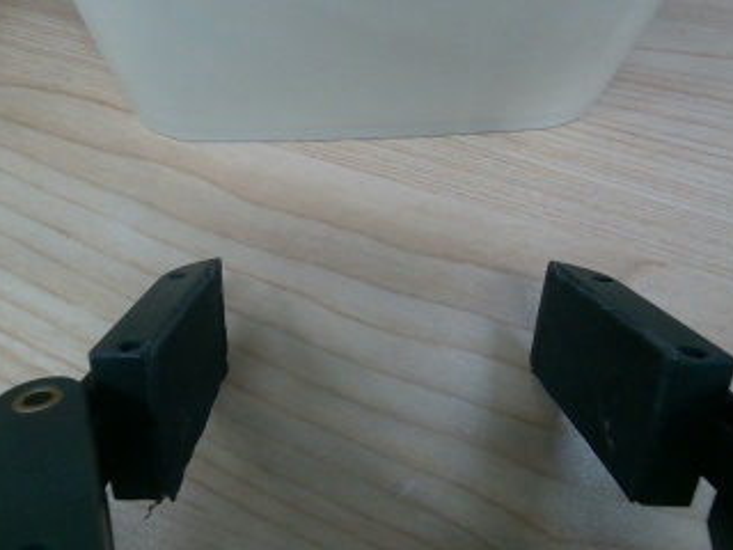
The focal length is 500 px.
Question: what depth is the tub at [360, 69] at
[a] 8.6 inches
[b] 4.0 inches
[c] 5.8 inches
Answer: b

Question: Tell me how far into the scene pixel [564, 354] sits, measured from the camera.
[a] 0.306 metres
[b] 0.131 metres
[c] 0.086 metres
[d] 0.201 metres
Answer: c

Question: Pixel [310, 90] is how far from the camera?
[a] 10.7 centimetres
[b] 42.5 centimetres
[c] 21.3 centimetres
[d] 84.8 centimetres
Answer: a

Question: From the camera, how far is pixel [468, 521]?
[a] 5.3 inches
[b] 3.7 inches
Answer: b

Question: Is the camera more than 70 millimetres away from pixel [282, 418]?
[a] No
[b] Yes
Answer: b

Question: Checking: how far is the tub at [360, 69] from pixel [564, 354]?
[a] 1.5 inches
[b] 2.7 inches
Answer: b

